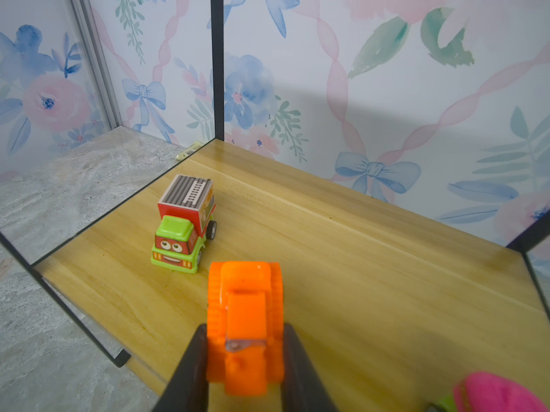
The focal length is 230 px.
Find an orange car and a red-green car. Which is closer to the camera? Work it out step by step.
Orange car: pixel (245, 303), depth ≈ 7.3 cm
Red-green car: pixel (183, 228), depth ≈ 13.5 cm
Depths: 7.3 < 13.5
Closer to the camera: orange car
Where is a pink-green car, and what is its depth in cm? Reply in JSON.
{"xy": [495, 392], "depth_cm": 8.7}
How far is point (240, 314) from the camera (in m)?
0.072
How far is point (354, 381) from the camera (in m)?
0.113
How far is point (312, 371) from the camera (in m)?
0.067
